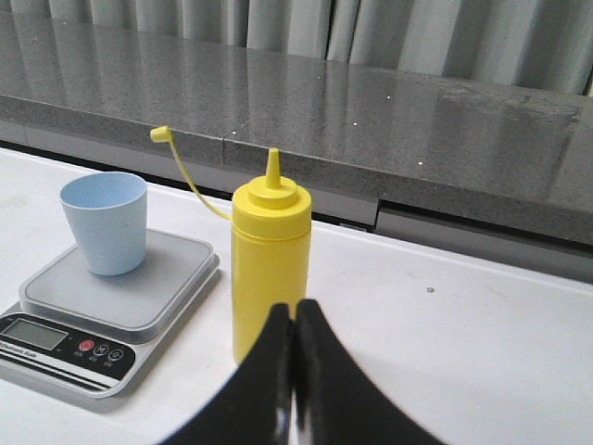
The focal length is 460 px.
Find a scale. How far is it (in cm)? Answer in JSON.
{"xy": [81, 333], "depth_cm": 39.6}
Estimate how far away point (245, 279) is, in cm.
35.5
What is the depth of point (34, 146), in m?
0.758
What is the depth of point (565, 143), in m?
0.709
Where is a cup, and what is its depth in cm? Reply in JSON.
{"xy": [97, 210], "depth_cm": 39.5}
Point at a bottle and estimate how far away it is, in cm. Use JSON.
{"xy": [271, 206], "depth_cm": 33.1}
